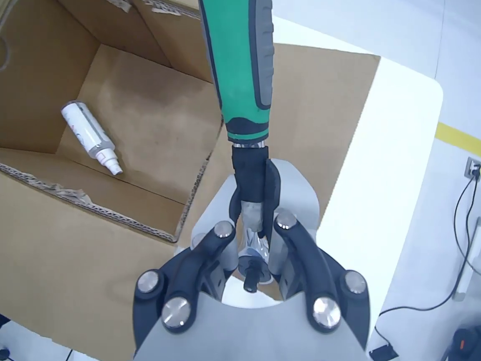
**Question:** Can the hand, opened 0.8 inches, get around the bottle?
**Answer:** No

**Question:** Tell me how long the bottle is, end to end. Tell me briefly.
**Answer:** I'd say 5.6 inches.

**Question:** What depth would a depth sensor at the camera report for the bottle? Tell me briefly.
**Answer:** About 12.2 inches from the camera.

